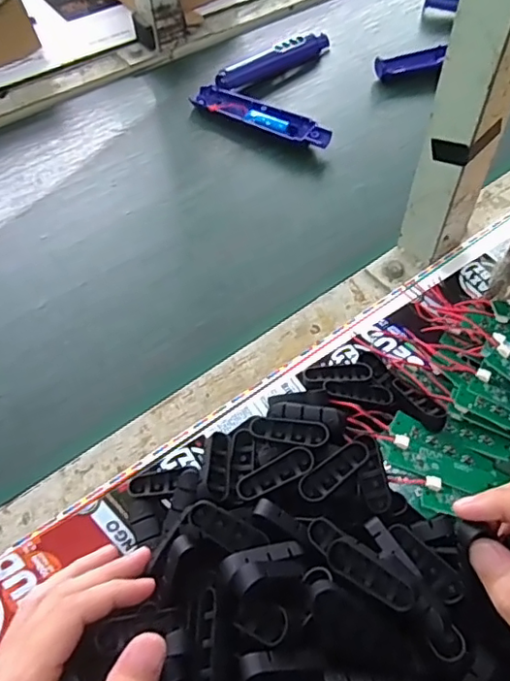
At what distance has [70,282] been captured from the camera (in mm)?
500

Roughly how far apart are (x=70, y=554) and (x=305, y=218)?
0.34 metres

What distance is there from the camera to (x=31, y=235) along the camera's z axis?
0.54 metres

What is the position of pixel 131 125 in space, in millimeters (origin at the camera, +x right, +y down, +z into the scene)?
(-139, -243, 637)

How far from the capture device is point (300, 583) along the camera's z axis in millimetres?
305

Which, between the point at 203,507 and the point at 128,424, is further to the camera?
the point at 128,424

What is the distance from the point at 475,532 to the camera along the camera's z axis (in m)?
0.28

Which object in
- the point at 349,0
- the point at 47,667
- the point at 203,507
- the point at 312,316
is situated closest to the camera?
the point at 47,667

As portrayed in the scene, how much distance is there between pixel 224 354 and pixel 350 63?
47.1 centimetres

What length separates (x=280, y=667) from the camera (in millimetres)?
274

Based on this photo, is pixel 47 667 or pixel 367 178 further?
pixel 367 178

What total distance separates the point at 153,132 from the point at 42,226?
0.568 ft

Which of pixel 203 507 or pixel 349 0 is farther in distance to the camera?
pixel 349 0

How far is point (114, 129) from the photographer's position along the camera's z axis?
634 mm

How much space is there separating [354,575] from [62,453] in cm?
23.3

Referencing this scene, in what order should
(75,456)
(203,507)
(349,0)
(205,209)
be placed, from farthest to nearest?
(349,0) > (205,209) > (75,456) > (203,507)

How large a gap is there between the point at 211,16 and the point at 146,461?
0.63 m

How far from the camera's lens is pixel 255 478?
345 mm

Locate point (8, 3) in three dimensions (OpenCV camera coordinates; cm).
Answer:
(-28.1, -38.5, 64.4)

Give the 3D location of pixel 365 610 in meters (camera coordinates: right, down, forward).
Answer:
(0.055, 0.134, 0.288)

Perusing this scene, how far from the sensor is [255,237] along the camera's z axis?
0.53 meters

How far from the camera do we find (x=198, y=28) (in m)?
0.74
